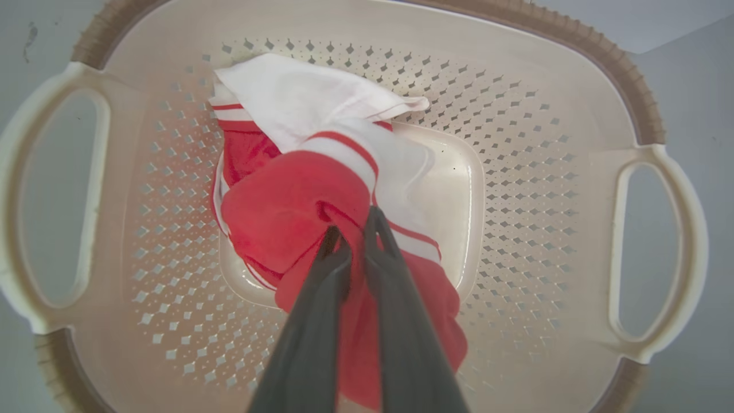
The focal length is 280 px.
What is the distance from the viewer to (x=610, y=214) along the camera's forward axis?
18.0 cm

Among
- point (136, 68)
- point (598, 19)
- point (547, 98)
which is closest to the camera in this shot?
point (136, 68)

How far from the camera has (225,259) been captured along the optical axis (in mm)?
248

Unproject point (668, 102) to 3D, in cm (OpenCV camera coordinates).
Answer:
(36.2, -11.7, 31.7)

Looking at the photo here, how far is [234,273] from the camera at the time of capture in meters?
0.251

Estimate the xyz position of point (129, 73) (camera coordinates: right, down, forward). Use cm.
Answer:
(-12.2, -6.6, 14.2)

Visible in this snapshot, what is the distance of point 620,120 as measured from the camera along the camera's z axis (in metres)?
0.166

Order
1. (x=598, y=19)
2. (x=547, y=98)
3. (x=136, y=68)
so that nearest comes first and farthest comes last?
1. (x=136, y=68)
2. (x=547, y=98)
3. (x=598, y=19)

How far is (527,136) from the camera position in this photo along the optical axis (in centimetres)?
23.2

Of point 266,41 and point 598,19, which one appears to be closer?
point 266,41

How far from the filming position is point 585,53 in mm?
155

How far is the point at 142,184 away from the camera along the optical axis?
0.167 meters

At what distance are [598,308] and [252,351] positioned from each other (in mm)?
238

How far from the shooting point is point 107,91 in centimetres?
13.7

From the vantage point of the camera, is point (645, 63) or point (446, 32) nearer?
point (446, 32)

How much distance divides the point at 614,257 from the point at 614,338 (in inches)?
1.90

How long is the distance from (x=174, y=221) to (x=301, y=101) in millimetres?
122

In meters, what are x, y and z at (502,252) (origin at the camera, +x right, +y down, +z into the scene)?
(0.133, 0.050, 0.272)

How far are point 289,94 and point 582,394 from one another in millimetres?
263

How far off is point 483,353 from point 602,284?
10.1 centimetres

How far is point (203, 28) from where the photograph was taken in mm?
153

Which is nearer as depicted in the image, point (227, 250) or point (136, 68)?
point (136, 68)

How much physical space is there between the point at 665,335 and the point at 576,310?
0.052m
